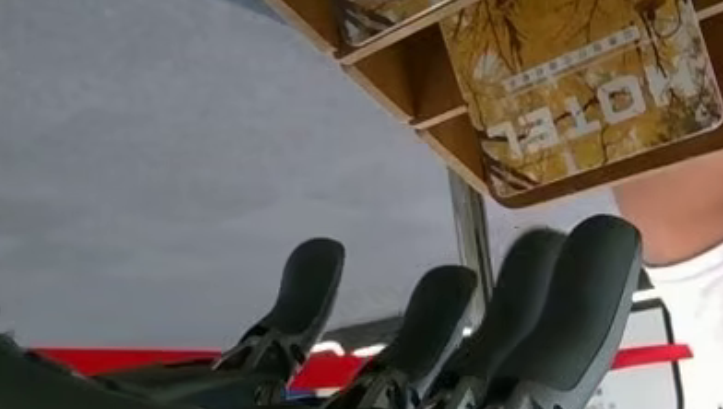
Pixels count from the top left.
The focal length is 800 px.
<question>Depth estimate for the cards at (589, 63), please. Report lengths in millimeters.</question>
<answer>Maybe 142 mm.</answer>
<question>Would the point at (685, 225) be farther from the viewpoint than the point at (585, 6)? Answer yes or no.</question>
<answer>Yes</answer>
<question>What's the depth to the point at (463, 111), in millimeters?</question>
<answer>The camera is 163 mm from the point at (463, 111).</answer>
